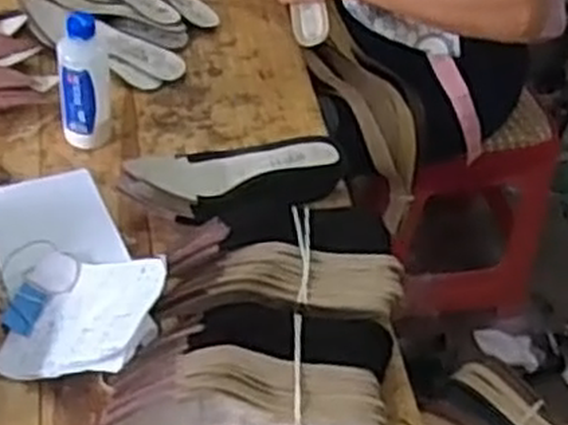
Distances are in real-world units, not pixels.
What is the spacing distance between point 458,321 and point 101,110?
96.7 centimetres

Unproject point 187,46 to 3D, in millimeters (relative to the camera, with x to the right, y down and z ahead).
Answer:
(-134, -230, 1212)

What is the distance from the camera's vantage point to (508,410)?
1.10m

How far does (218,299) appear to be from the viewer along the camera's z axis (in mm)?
854

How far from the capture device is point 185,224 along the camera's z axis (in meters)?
0.98

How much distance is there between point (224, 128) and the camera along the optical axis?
1.11 m

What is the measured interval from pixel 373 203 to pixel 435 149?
0.419ft

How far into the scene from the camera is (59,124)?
108.5 cm

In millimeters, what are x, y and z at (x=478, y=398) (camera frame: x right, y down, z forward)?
(233, 223, 1117)

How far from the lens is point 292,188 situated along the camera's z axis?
3.291ft

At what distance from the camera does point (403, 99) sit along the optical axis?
1303mm

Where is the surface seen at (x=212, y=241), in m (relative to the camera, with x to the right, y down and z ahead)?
(-0.073, 0.029, 0.907)

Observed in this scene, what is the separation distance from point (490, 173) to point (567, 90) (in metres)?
0.91

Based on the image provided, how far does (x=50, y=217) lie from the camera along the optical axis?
0.97 metres

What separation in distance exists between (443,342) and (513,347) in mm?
130

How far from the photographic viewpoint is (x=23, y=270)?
0.91m

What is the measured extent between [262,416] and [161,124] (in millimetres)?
443
